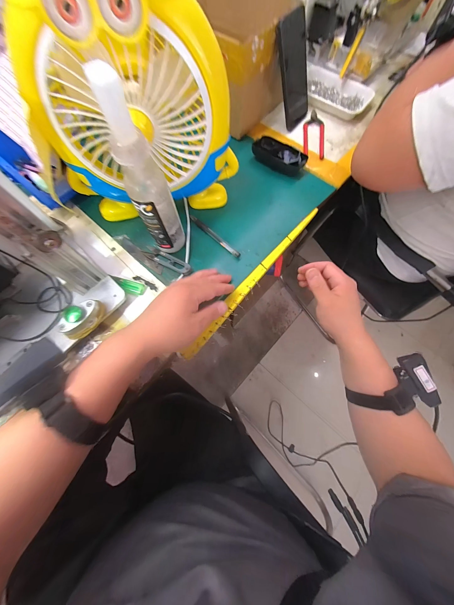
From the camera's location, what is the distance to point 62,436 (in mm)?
210

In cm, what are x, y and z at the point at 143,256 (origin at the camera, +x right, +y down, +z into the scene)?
(-14.7, -8.0, 39.0)

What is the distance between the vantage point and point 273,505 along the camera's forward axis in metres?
0.368

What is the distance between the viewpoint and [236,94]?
0.412 meters

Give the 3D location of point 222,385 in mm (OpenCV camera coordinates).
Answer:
(-21, 382, 1024)

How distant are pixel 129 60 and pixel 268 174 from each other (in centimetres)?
27.3

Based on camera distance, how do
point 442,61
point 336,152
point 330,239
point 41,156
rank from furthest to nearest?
point 330,239, point 336,152, point 442,61, point 41,156

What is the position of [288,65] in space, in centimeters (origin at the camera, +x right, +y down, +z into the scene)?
(12.1, -47.0, 44.2)

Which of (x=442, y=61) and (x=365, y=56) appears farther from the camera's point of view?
(x=365, y=56)

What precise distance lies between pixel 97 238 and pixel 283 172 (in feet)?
1.255

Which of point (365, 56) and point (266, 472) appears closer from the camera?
point (266, 472)

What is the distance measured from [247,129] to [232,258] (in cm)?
33.4

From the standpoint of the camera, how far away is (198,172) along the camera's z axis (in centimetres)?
35.0

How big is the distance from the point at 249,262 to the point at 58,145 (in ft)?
1.002

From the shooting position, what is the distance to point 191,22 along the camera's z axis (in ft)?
0.742

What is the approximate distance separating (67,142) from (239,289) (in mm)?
302

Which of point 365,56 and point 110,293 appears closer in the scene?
point 110,293

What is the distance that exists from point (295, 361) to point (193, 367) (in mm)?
476

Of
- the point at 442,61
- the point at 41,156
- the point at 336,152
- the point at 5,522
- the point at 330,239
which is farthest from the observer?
the point at 330,239

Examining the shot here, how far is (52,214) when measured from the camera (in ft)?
1.368

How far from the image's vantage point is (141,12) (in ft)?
0.663

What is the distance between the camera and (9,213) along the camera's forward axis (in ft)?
0.689

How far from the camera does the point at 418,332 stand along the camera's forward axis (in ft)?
3.411
